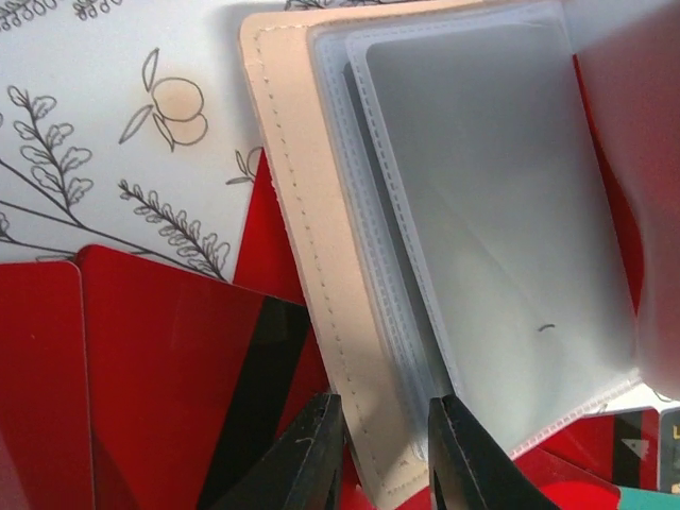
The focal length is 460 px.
> To slip past the red card seen at 6,347 without contact, should the gripper travel along the left or right part of the frame?
Right
> In the unaltered camera image, is the red card seen at 6,347 to the left or right of the gripper?
Left
